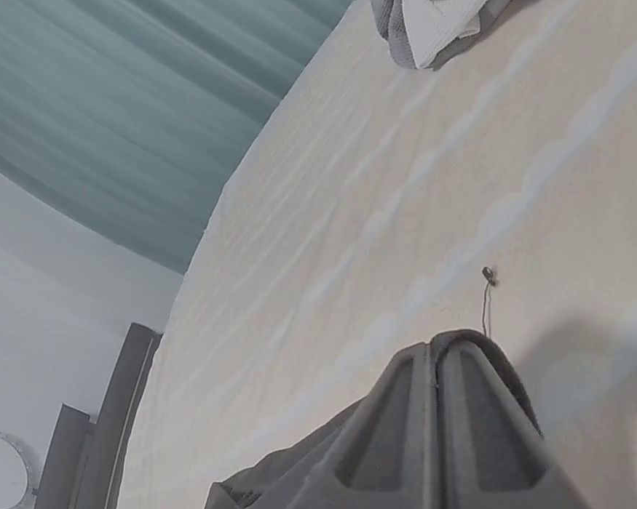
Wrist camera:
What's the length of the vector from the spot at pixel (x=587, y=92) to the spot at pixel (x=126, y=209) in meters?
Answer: 2.62 m
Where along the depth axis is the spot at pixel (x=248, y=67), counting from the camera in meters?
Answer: 1.57 m
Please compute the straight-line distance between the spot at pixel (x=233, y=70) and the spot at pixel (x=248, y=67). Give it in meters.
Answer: 0.07 m
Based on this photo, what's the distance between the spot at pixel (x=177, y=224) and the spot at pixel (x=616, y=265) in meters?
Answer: 2.52 m
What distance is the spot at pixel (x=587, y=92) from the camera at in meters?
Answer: 0.12 m
